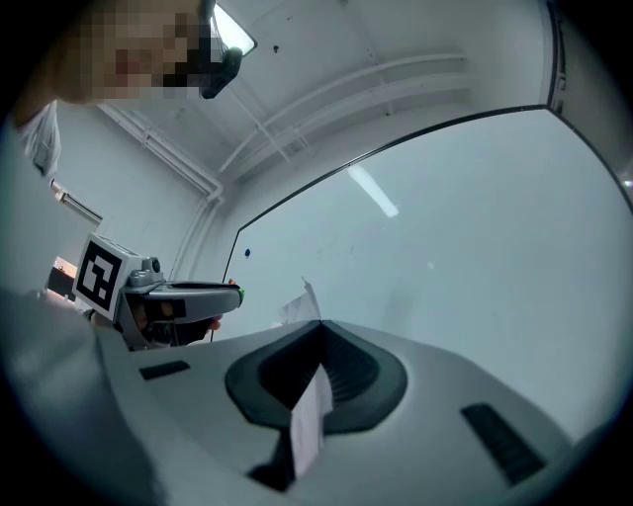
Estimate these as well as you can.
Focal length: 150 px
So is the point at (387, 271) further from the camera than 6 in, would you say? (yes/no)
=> yes
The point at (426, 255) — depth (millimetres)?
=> 171 mm
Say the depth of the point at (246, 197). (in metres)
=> 2.077 m
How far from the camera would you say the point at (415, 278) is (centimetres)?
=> 17.0 cm
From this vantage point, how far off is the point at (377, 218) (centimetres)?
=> 23.9 cm
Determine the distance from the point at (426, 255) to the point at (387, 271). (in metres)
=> 0.058 m
